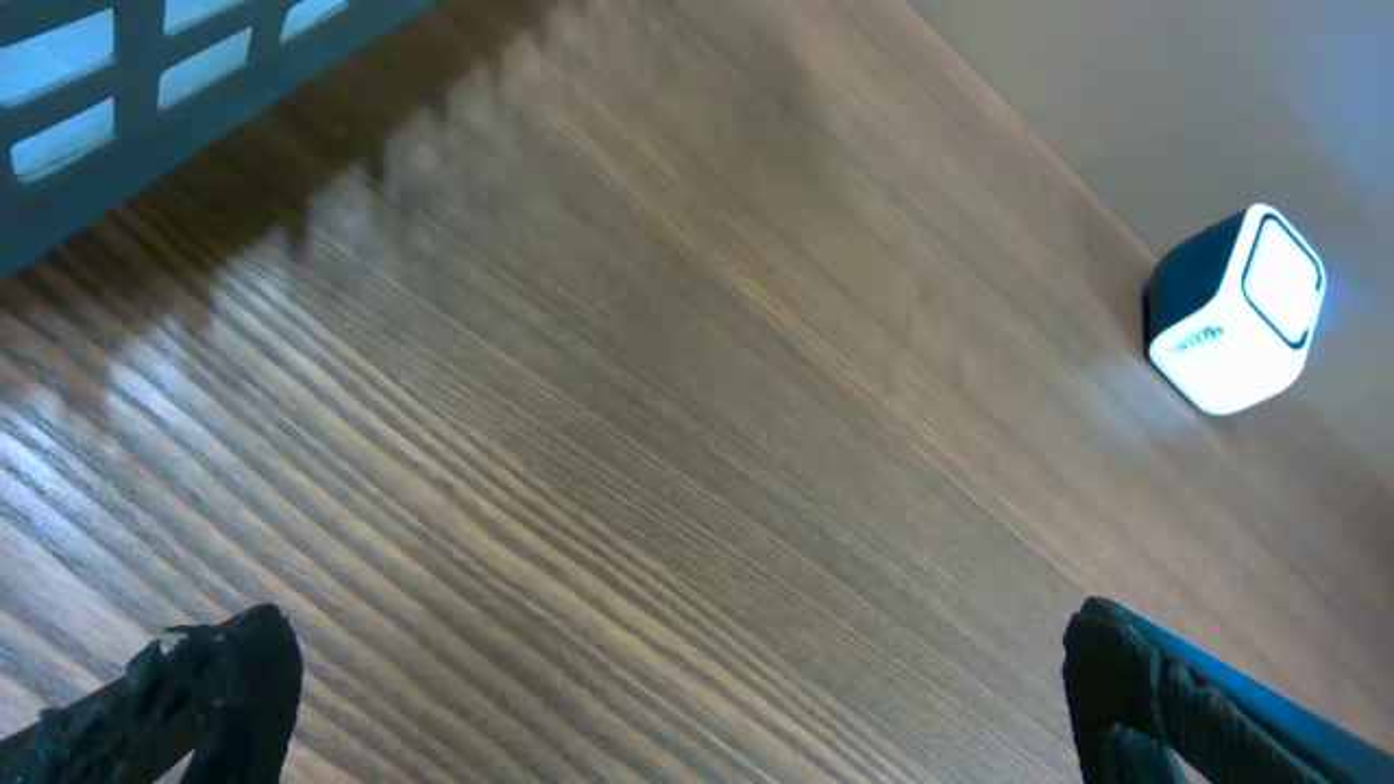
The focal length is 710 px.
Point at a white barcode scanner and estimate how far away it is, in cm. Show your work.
Pixel: (1231, 301)
Edges: (1169, 378), (1306, 241)
Size in the image = √((1306 − 1169)² + (378 − 241)²) = 194 px
Actual size ≈ 13.7 cm
Depth = focal length × actual size / size in the image = 710 × 13.7 / 194 = 50.1 cm
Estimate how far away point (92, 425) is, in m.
0.16
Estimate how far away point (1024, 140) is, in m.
0.54
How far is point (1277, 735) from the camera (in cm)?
6.2
